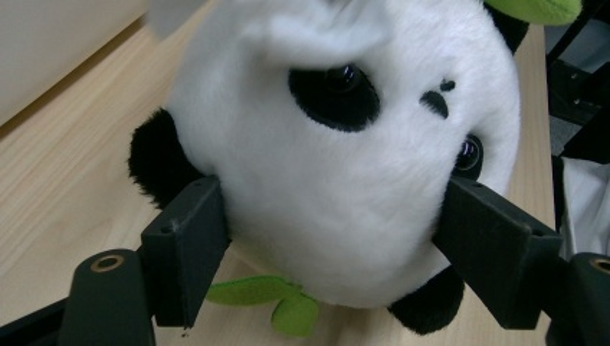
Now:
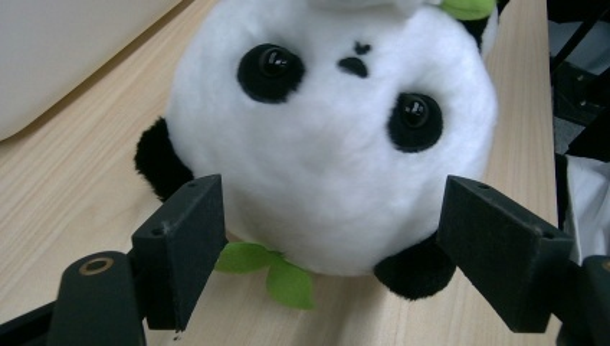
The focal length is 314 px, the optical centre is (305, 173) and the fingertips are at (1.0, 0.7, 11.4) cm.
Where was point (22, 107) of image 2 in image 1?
out of view
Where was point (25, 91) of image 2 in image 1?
out of view
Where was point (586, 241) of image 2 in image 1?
[583, 247]
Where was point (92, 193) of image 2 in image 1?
[61, 207]
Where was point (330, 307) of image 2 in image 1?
[325, 330]
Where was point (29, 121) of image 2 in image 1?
out of view
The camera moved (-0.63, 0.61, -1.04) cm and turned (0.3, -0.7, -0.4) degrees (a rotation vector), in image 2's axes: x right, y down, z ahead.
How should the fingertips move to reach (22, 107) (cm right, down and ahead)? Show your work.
In image 1: out of view, so can't triangulate
Depth ≈ 16.9 cm
Right of the camera ≈ -15.4 cm
Down from the camera ≈ -3.6 cm
Offset = (right, down, depth) - fingertips = (-15.4, -3.6, 16.9) - (1.0, 0.7, 11.4) = (-16.4, -4.3, 5.5) cm
Between the fingers? no
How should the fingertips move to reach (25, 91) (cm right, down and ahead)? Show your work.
In image 1: out of view, so can't triangulate
Depth ≈ 16.6 cm
Right of the camera ≈ -15.0 cm
Down from the camera ≈ -4.4 cm
Offset = (right, down, depth) - fingertips = (-15.0, -4.4, 16.6) - (1.0, 0.7, 11.4) = (-16.0, -5.1, 5.2) cm
Between the fingers? no
